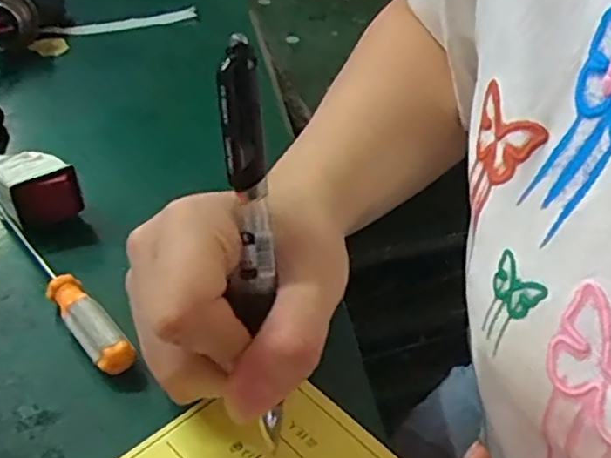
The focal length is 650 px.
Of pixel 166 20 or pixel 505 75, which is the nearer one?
pixel 505 75

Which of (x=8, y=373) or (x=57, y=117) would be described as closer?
(x=8, y=373)

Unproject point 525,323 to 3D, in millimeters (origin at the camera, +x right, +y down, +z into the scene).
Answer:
(70, 30, 208)

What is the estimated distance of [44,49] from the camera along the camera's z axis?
0.46 metres

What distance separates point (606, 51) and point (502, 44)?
40 millimetres

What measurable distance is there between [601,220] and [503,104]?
0.176 ft

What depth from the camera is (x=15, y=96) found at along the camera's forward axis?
40.6cm

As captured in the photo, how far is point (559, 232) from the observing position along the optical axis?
0.20m

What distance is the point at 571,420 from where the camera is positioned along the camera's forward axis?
0.652ft

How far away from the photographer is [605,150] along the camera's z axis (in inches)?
7.56

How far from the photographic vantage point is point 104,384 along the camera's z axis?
250 mm

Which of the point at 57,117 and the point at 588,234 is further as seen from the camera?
the point at 57,117

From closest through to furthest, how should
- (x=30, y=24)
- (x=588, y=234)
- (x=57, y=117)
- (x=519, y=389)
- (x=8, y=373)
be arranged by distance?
(x=588, y=234), (x=519, y=389), (x=8, y=373), (x=57, y=117), (x=30, y=24)

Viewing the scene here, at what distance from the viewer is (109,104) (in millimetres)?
423

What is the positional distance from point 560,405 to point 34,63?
39.8cm

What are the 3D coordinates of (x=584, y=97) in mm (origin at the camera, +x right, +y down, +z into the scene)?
(85, -40, 200)

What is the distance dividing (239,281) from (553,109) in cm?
11.7

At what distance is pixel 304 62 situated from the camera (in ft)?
2.26

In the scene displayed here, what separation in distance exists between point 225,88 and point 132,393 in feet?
0.40

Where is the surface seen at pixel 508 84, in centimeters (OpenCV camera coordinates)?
(6.8, -4.8, 22.0)

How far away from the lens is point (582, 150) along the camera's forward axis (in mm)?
199

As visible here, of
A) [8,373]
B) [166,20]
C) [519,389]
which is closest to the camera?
[519,389]

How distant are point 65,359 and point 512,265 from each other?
175 mm
